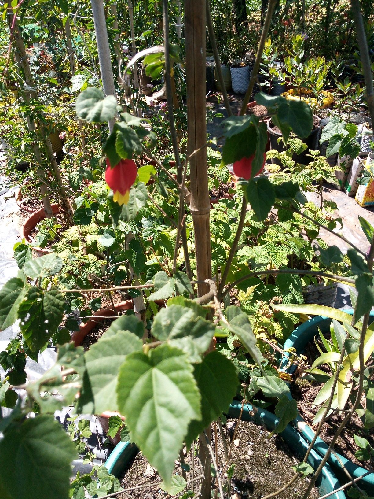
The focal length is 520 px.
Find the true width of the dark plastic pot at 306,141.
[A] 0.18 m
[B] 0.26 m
[B]
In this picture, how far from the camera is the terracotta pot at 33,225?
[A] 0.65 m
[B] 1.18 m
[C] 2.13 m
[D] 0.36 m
[C]
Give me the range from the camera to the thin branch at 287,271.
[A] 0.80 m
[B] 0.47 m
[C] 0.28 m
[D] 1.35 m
[A]
